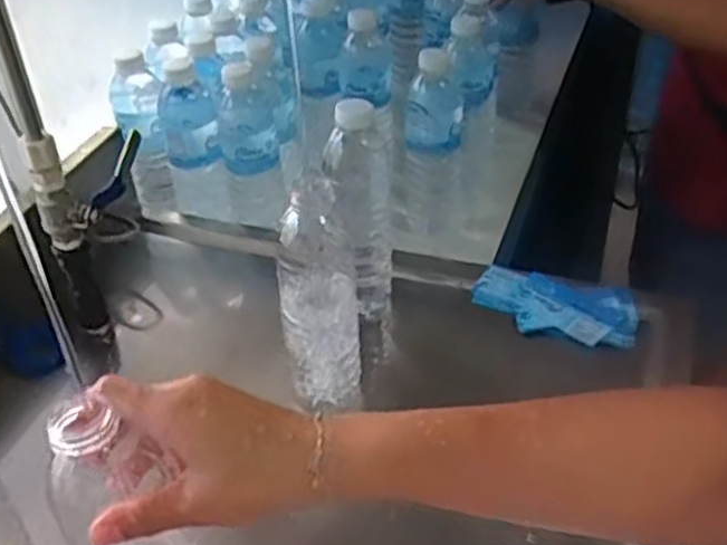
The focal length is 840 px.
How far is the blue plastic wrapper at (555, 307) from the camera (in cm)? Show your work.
Opposite edges: (472, 291), (639, 323)
Real span: about 16.4 cm
Span in the image = sqrt((639 - 472)^2 + (323 - 291)^2) = 170 px
Depth = focal length * real span / span in the image = 840 * 16.4 / 170 = 81.0 cm
